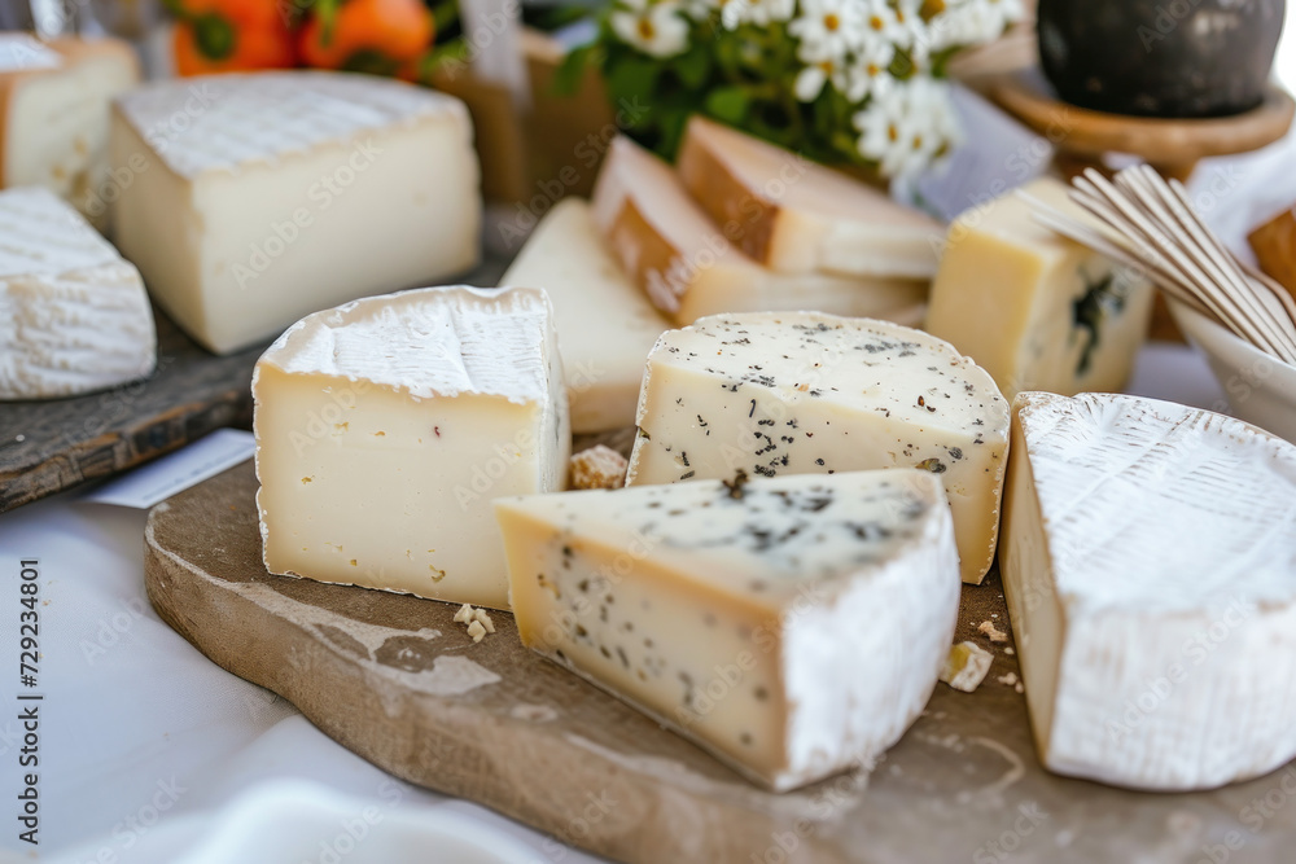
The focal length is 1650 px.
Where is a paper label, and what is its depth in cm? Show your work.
Pixel: (176, 470)
Opposite edges: (82, 499), (254, 438)
Apparent span = sqrt((254 - 82)**2 + (499 - 438)**2) = 182 px
Physical span ~ 5.6 cm
Distance from the camera = focal length * physical span / apparent span = 1650 * 5.6 / 182 = 50.8 cm
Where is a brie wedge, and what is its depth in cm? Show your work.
Pixel: (290, 196)
Opposite edges: (114, 206), (477, 180)
Apparent span = sqrt((477 - 114)**2 + (206 - 180)**2) = 364 px
Physical span ~ 12.8 cm
Distance from the camera = focal length * physical span / apparent span = 1650 * 12.8 / 364 = 58.0 cm
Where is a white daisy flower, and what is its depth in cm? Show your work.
Pixel: (906, 126)
Opposite edges: (865, 157), (948, 95)
Apparent span = sqrt((948 - 865)**2 + (157 - 95)**2) = 104 px
Physical span ~ 3.5 cm
Distance from the camera = focal length * physical span / apparent span = 1650 * 3.5 / 104 = 55.5 cm
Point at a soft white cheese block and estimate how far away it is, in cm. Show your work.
Pixel: (749, 610)
Opposite edges: (512, 575), (951, 634)
Apparent span = sqrt((951 - 512)**2 + (634 - 575)**2) = 443 px
Physical span ~ 10.5 cm
Distance from the camera = focal length * physical span / apparent span = 1650 * 10.5 / 443 = 39.1 cm
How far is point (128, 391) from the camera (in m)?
0.527
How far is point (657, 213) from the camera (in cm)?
55.4
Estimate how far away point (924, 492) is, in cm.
40.4
